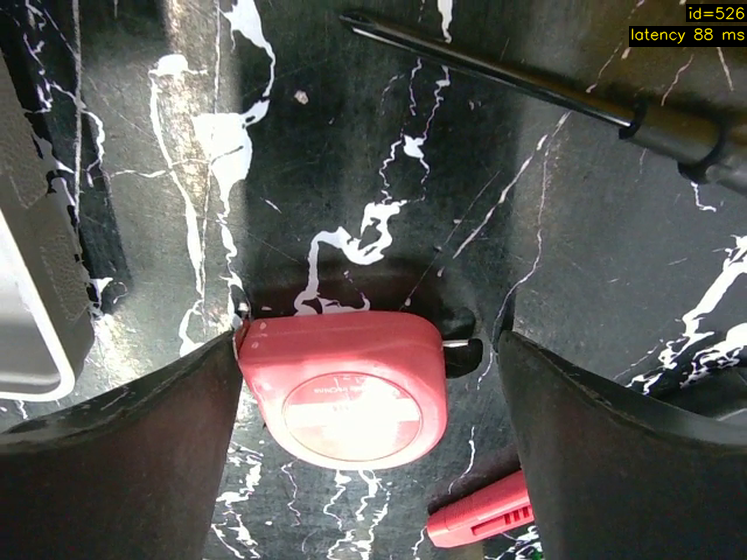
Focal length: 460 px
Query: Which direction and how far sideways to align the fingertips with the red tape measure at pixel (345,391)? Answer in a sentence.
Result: I'd say 0.8 cm to the left.
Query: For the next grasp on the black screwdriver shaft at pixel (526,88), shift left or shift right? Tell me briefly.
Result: Hmm, right.
